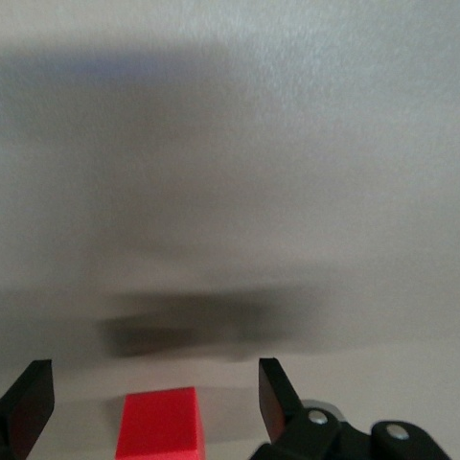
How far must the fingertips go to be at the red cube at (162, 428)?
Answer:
Roughly 2.8 centimetres.
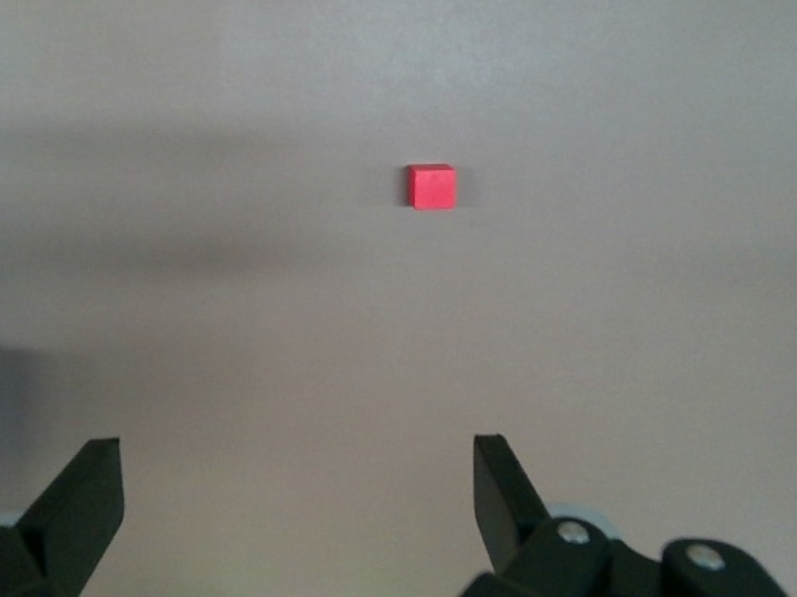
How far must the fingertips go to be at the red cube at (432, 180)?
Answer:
Roughly 37.9 centimetres.
